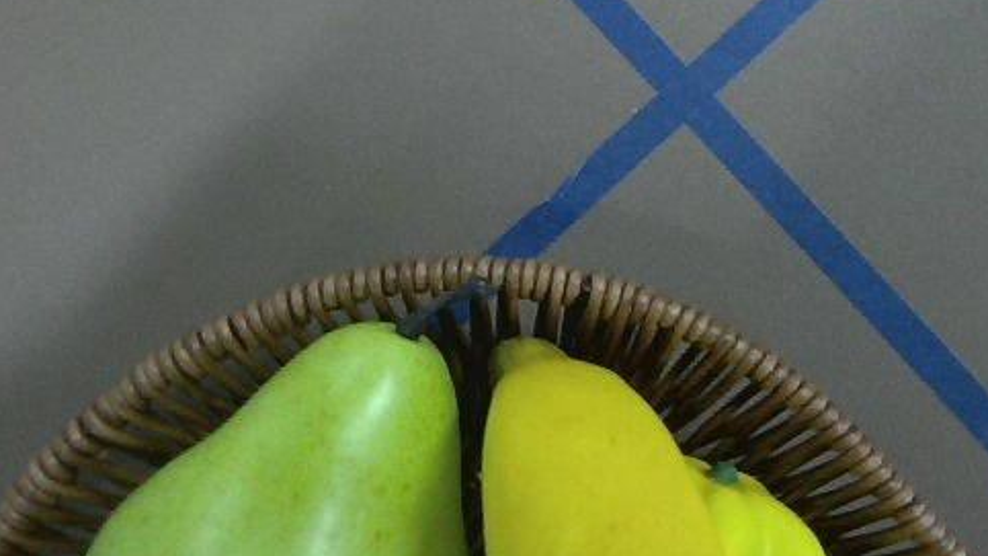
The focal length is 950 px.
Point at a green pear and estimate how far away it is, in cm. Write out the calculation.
Pixel: (300, 538)
Endpoints: (134, 491), (460, 491)
Span in pixels = 460 − 134 = 326 px
Physical span ≈ 6.1 cm
Depth = focal length × physical span / span in pixels = 950 × 6.1 / 326 = 17.8 cm
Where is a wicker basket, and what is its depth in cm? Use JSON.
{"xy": [732, 403], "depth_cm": 20.9}
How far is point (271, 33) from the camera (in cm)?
24.1
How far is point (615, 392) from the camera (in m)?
0.167
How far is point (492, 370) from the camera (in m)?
0.198
